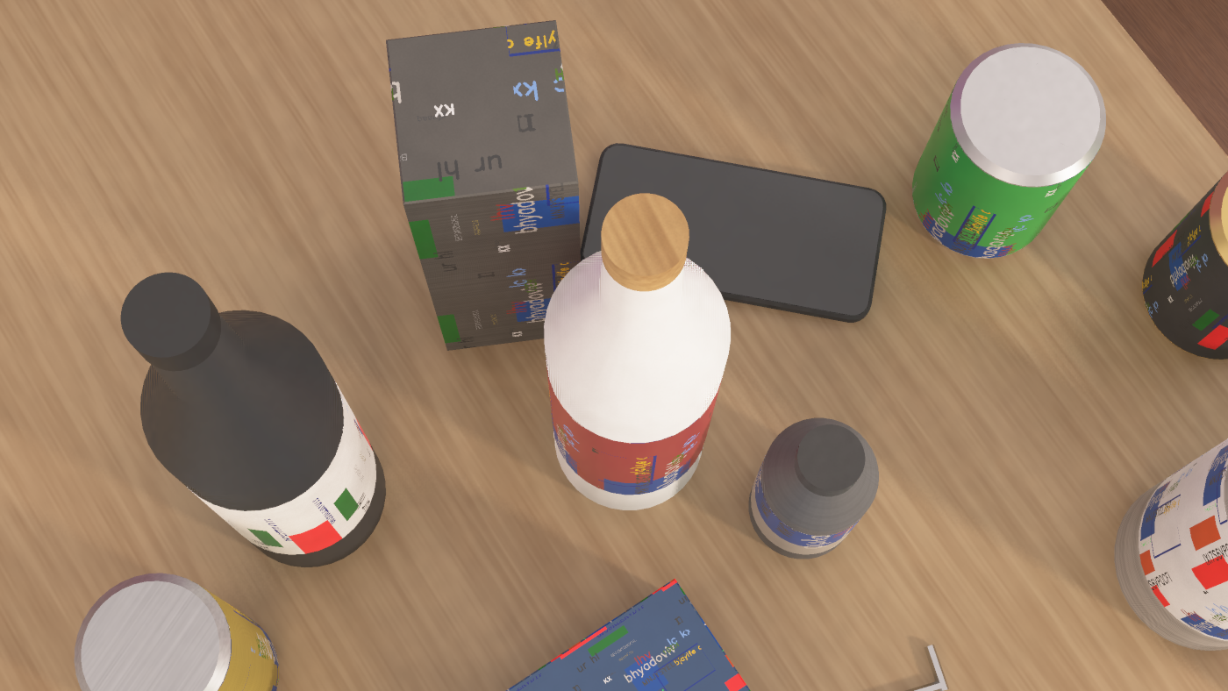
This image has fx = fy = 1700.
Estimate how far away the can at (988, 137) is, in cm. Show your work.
Actual size ≈ 7.3 cm
Opposite edges: (945, 106), (1067, 195)
Size in pixels = sqrt((1067 - 945)^2 + (195 - 106)^2) = 151 px
Depth = focal length * actual size / size in pixels = 1700 * 7.3 / 151 = 82.2 cm
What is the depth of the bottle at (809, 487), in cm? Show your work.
Actual size ≈ 5.1 cm
Opposite edges: (762, 464), (863, 514)
Size in pixels = sqrt((863 - 762)^2 + (514 - 464)^2) = 113 px
Depth = focal length * actual size / size in pixels = 1700 * 5.1 / 113 = 76.7 cm
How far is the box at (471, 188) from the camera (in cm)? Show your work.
Actual size ≈ 7.0 cm
Opposite edges: (403, 196), (577, 176)
Size in pixels = sqrt((577 - 403)^2 + (196 - 176)^2) = 175 px
Depth = focal length * actual size / size in pixels = 1700 * 7.0 / 175 = 68.0 cm
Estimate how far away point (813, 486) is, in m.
0.745
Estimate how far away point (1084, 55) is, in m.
0.930
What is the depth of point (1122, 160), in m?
0.912
